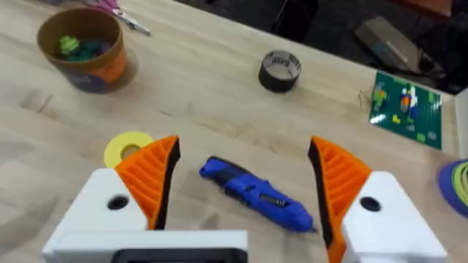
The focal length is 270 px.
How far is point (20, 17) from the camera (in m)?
0.595
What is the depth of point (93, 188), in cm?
12.7
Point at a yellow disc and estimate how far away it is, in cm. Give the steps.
Pixel: (132, 139)
Edge pixels: (104, 159), (143, 133)
Span in pixels = √((143 - 104)² + (159 - 133)²) = 47 px
True span ≈ 7.8 cm
Depth = focal length × true span / span in pixels = 270 × 7.8 / 47 = 44.8 cm
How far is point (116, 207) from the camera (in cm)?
12.3
